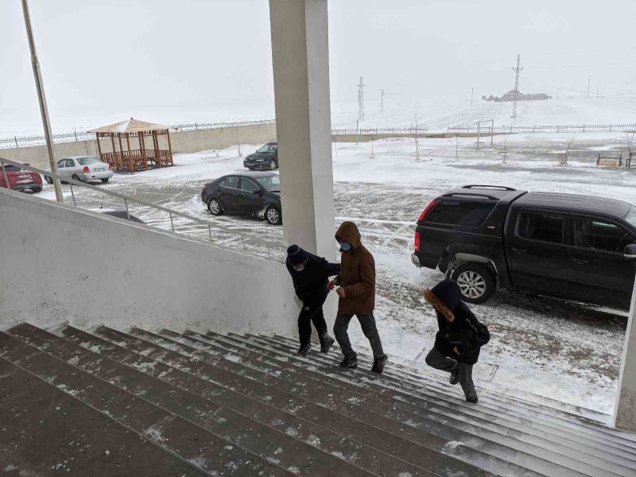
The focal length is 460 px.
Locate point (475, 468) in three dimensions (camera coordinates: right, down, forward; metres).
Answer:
(0.92, 1.34, 2.71)

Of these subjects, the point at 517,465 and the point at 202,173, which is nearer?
the point at 517,465

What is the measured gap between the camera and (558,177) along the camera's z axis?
1864 centimetres

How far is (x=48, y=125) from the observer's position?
1067cm

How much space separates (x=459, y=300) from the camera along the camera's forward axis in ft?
12.5

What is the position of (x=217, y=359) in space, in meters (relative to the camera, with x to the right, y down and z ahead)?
(-0.89, 1.08, 4.11)

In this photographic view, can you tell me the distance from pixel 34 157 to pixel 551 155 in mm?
31301

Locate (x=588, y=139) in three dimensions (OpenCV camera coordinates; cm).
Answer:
(2307, -844, 3950)

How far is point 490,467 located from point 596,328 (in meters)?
4.79

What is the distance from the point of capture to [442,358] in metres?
4.09

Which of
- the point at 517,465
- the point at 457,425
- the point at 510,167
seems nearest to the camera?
the point at 517,465

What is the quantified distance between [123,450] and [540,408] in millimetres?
3610

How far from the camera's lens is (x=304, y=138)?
17.3ft

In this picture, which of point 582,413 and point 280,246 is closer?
point 582,413

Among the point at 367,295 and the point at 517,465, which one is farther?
the point at 367,295

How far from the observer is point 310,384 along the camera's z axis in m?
3.87

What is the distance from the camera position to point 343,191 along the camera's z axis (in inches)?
700

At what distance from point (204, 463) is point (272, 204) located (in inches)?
434

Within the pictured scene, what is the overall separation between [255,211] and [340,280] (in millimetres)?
9547

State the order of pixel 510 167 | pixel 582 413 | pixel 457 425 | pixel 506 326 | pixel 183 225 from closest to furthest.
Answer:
1. pixel 457 425
2. pixel 582 413
3. pixel 506 326
4. pixel 183 225
5. pixel 510 167

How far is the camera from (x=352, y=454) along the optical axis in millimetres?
2727

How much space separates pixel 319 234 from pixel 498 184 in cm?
1392

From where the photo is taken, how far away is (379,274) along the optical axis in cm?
918
